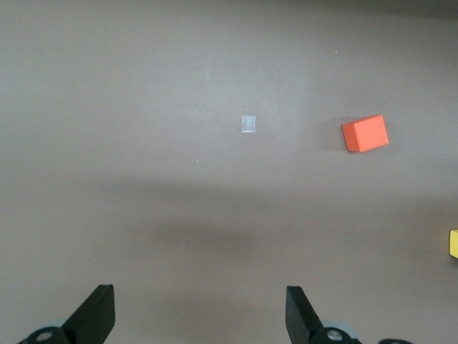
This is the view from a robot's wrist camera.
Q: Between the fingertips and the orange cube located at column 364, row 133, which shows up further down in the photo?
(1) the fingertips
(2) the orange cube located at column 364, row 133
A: 1
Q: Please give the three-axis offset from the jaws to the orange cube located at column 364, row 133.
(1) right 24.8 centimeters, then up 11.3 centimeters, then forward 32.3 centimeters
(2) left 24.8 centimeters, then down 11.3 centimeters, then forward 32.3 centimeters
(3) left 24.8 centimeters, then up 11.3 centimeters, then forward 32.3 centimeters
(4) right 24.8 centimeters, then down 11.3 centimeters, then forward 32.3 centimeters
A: 1
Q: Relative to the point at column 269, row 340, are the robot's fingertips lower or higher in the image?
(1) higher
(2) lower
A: 1
